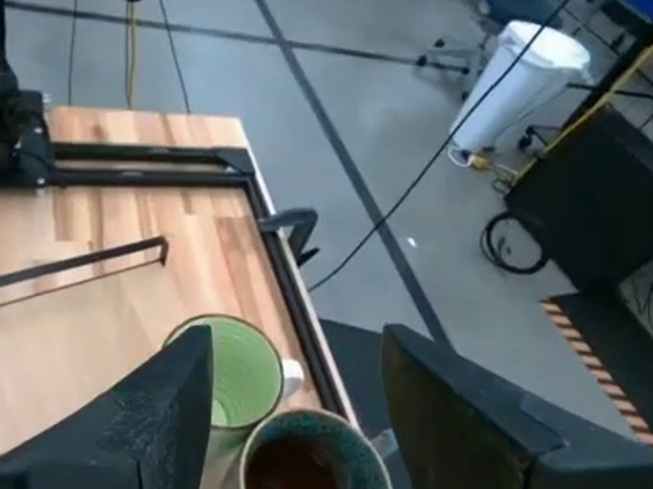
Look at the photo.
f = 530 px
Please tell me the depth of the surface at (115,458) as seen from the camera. 5.3 cm
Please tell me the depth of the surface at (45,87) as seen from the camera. 199.9 cm
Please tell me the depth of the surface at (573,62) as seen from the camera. 271.4 cm
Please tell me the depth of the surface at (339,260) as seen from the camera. 205.2 cm
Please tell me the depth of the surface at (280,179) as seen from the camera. 223.4 cm
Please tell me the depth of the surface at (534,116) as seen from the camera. 318.8 cm
